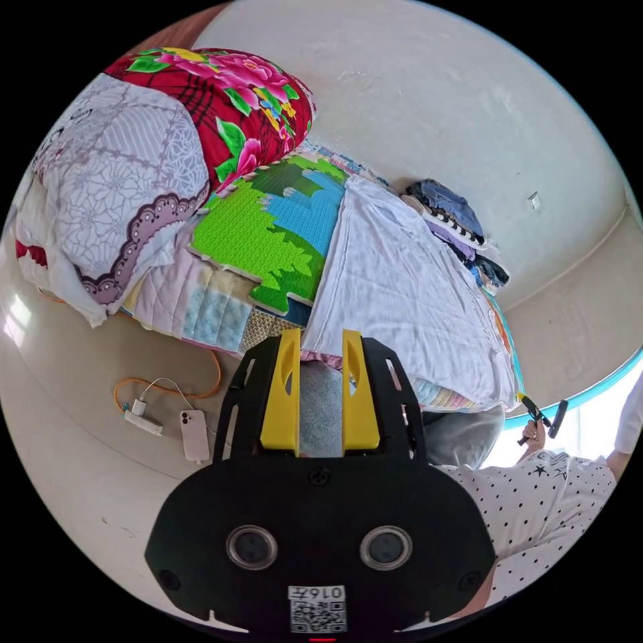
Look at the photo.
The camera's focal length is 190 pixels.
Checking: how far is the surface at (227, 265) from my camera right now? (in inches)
8.4 in
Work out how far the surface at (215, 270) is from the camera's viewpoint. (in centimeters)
21.4 cm
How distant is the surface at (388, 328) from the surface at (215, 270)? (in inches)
11.0 in
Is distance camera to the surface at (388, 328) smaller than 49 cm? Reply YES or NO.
YES
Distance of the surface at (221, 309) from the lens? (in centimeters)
22.5 cm
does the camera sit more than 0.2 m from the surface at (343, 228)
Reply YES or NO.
YES
